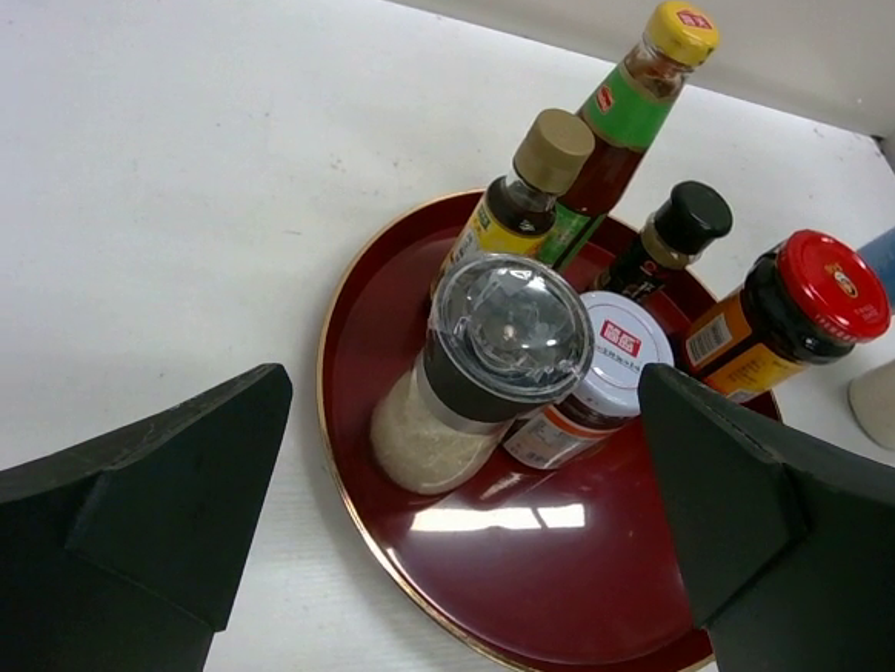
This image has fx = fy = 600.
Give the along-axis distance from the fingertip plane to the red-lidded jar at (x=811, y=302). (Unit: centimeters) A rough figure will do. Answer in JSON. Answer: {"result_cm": 10}
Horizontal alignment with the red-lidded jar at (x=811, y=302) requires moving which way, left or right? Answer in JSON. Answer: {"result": "right"}
